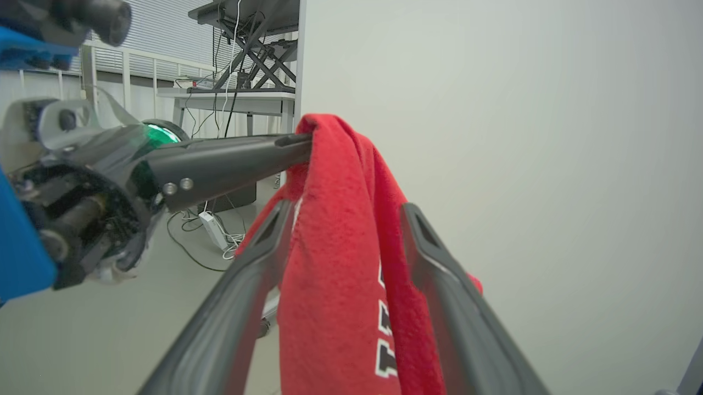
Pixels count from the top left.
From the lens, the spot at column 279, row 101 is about 112.3 centimeters away.
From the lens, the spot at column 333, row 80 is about 77.1 centimeters away.
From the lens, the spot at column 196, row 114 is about 168.8 centimeters away.
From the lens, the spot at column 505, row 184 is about 57.7 centimeters away.
